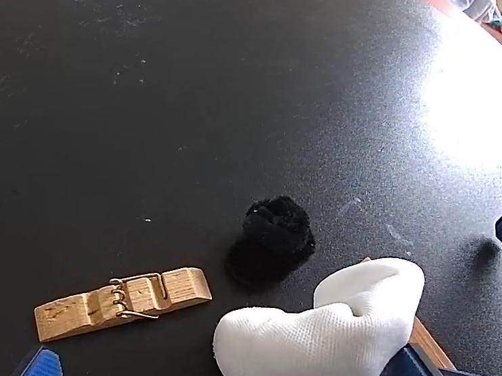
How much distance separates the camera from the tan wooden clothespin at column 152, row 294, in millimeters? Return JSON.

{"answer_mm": 132}

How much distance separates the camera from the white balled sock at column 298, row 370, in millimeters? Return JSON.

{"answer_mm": 94}

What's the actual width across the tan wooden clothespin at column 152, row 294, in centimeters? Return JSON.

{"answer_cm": 1.5}

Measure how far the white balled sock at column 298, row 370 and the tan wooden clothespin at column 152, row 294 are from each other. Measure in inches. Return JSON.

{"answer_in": 2.3}

